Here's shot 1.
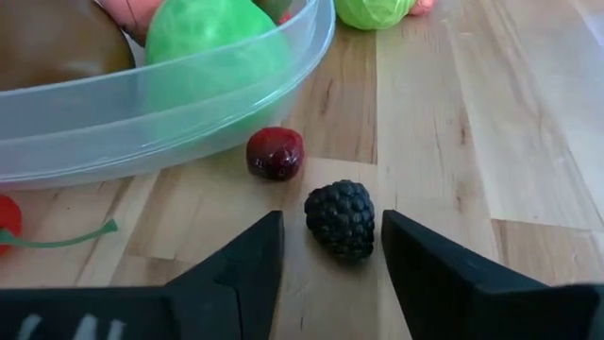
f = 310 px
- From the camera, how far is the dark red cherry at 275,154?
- 4.4 inches
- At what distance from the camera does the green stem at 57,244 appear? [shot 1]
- 4.1 inches
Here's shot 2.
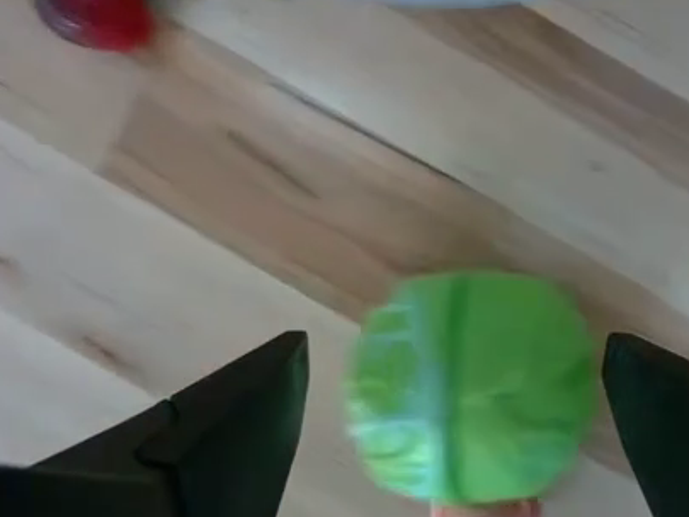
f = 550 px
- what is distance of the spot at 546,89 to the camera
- 5.0 inches
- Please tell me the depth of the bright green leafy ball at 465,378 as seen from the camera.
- 3.8 inches
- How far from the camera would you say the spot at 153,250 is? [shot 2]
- 5.7 inches
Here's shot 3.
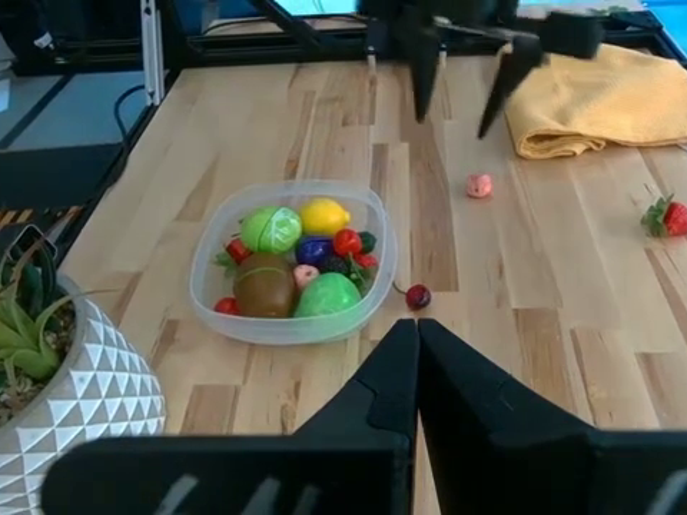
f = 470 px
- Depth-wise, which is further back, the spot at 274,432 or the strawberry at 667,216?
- The strawberry at 667,216
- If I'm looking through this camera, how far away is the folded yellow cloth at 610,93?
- 20.4 inches
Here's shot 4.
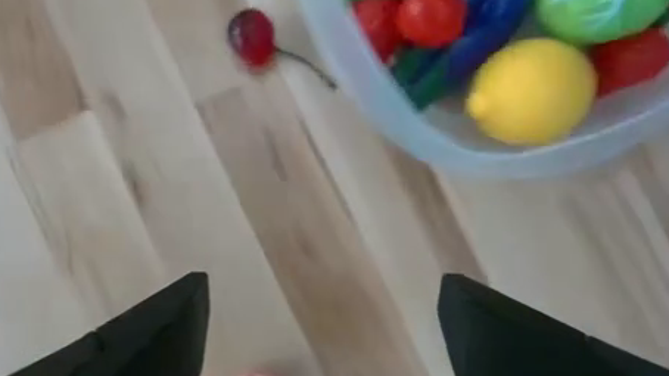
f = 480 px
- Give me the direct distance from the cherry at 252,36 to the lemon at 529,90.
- 4.6 inches
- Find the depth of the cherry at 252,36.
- 8.4 inches
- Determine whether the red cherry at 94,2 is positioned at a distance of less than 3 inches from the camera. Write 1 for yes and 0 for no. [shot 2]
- 0
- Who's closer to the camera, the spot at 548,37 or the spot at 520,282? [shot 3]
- The spot at 548,37
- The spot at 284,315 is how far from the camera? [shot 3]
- 15.1 inches
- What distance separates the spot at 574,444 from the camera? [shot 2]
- 3.9 inches
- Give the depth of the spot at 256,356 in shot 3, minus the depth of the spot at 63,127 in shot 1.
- 12.2 inches
